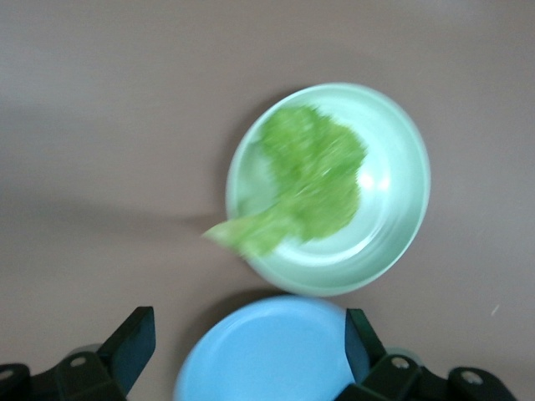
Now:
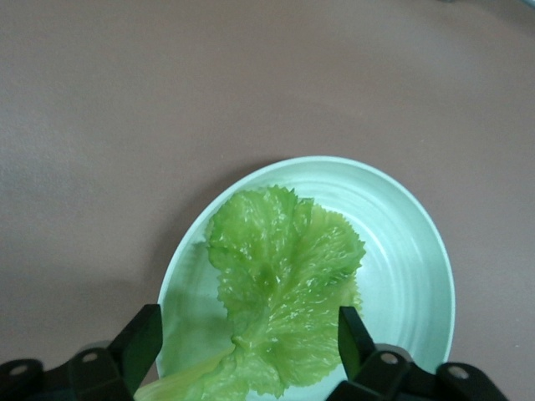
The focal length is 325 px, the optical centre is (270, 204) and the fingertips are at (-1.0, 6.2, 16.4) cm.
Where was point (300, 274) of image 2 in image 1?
[319, 166]
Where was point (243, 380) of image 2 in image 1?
[281, 228]
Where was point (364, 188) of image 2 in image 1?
[366, 109]
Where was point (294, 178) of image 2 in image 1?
[317, 100]
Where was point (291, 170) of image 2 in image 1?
[316, 94]
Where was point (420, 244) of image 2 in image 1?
[405, 153]
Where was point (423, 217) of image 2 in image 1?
[408, 133]
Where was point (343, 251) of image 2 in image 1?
[349, 152]
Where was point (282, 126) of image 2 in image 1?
[310, 62]
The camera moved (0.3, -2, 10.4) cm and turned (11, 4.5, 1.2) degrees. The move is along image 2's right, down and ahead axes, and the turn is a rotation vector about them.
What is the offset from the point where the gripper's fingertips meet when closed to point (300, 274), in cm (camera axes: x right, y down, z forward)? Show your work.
In image 1: (319, 166)
Lens distortion: small
With the camera's turn undone = (319, 166) rotated by (-11, -4.5, -1.2) degrees = (293, 228)
Parallax in y = 228 - 274 = -46 px
Pixels from centre = 228 - 204 = 24 px
Depth = (focal length * move down - pixels from centre * move ahead) / parallax = (325 * (-2) - 24 * 10.4) / (-46) = (-650 - 249.6) / (-46) = -899.6 / (-46) = 19.6 cm
Right of the camera = (x - centre x) * depth / focal length = (300 - 270) * 19.6 / 325 = 1.8 cm
Down from the camera = (y - centre y) * depth / focal length = (274 - 204) * 19.6 / 325 = 4.2 cm
From the fingertips = (right, down, depth) - fingertips = (1.8, 4.2, 19.6) - (-1.0, 6.2, 16.4) = (2.8, -2.0, 3.2) cm
Would the fingertips close on that exact spot? no
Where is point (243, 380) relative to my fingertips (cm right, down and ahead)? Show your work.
In image 1: (281, 228)
Lens distortion: small
With the camera's turn undone = (281, 228) rotated by (-11, -4.5, -1.2) degrees = (257, 293)
Parallax in y = 293 - 380 = -87 px
Pixels from centre = 293 - 204 = 89 px
Depth = (focal length * move down - pixels from centre * move ahead) / parallax = (325 * (-2) - 89 * 10.4) / (-87) = (-650 - 925.6) / (-87) = -1575.6 / (-87) = 18.1 cm
Right of the camera = (x - centre x) * depth / focal length = (243 - 270) * 18.1 / 325 = -1.5 cm
Down from the camera = (y - centre y) * depth / focal length = (380 - 204) * 18.1 / 325 = 9.8 cm
From the fingertips = (right, down, depth) - fingertips = (-1.5, 9.8, 18.1) - (-1.0, 6.2, 16.4) = (-0.5, 3.6, 1.7) cm
Would the fingertips close on that exact spot? no
